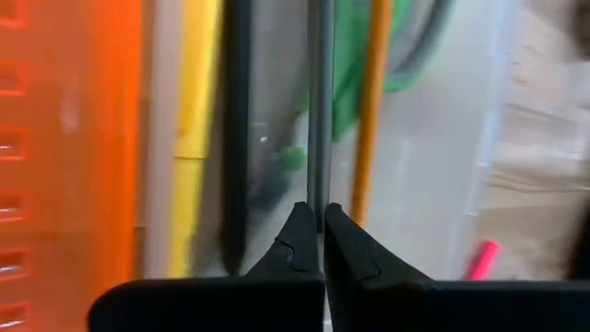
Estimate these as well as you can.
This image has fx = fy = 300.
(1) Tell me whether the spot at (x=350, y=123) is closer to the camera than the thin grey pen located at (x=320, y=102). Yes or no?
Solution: No.
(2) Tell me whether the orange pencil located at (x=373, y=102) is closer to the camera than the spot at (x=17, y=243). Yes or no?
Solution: No.
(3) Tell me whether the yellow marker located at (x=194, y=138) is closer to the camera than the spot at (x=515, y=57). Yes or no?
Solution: Yes.
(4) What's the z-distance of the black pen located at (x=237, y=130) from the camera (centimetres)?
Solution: 10.3 cm.
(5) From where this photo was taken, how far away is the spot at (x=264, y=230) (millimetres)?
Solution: 120 mm.
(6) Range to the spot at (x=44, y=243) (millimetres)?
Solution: 87 mm.
